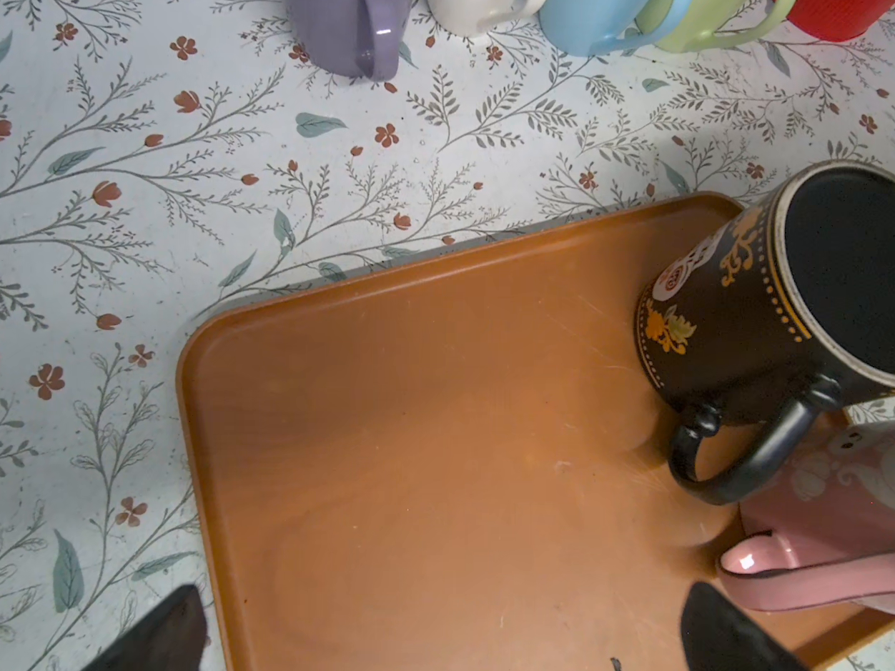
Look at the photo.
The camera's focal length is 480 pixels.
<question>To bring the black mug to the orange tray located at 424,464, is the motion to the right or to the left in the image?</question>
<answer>left</answer>
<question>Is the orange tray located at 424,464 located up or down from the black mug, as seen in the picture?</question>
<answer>down</answer>
